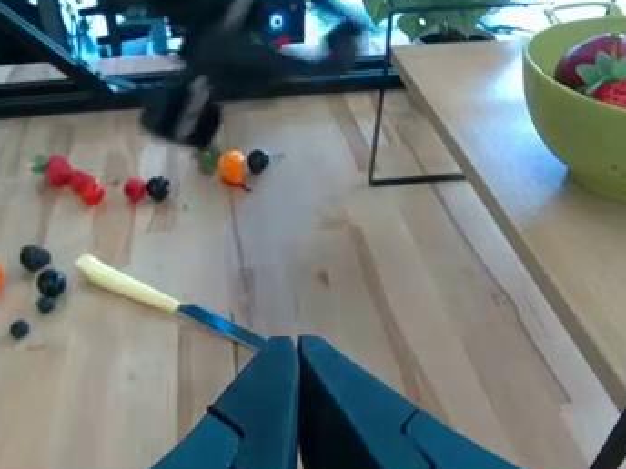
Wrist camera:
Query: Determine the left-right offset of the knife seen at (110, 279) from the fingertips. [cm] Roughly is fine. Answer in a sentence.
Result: The lateral offset of the knife seen at (110, 279) from the gripper fingertips is 13 cm left.
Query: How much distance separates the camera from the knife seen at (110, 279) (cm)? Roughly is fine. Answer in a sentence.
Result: In this image, the depth of the knife seen at (110, 279) is roughly 51 cm.
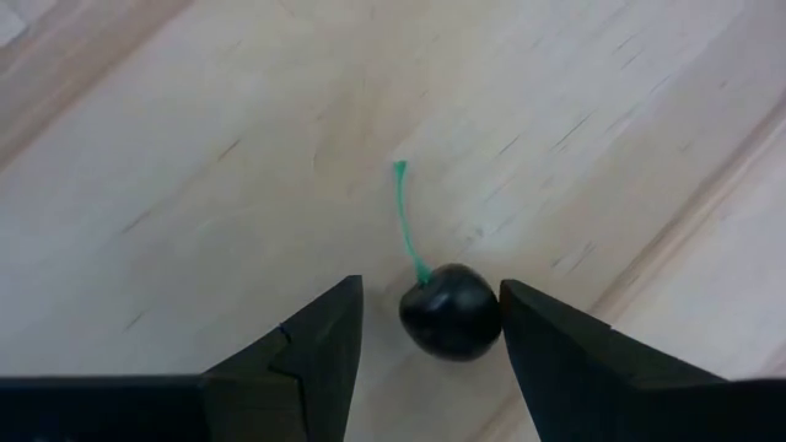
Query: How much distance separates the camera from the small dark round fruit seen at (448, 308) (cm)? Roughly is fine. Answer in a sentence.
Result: In this image, the depth of the small dark round fruit seen at (448, 308) is roughly 10 cm.
